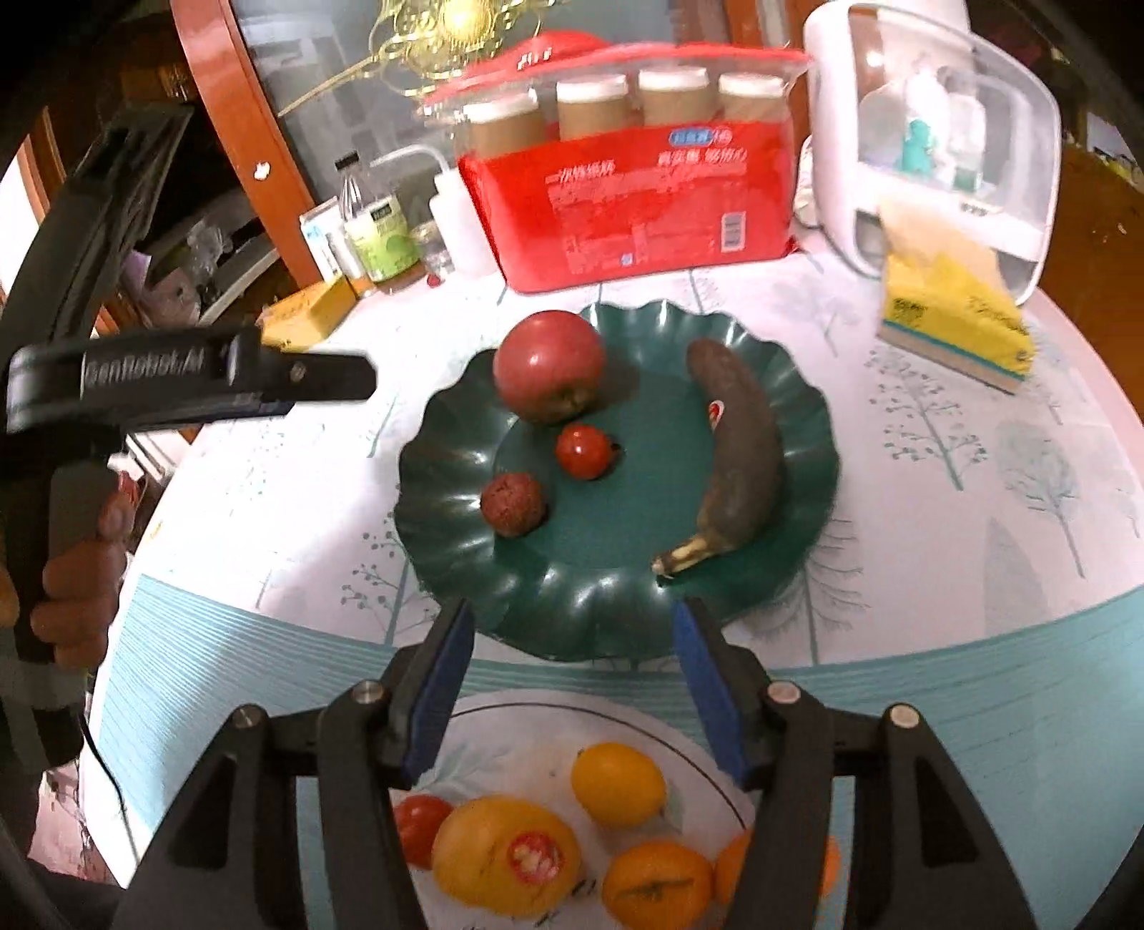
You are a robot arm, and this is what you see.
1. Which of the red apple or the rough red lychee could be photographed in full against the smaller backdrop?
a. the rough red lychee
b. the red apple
a.
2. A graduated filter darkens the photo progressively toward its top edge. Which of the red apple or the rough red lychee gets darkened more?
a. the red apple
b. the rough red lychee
a.
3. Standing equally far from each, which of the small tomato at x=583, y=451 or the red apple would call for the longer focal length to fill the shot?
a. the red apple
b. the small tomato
b.
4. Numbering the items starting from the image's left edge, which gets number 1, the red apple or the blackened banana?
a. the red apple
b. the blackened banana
a.
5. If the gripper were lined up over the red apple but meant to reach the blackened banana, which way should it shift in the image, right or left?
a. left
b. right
b.
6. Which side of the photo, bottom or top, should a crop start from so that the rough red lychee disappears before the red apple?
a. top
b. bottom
b.
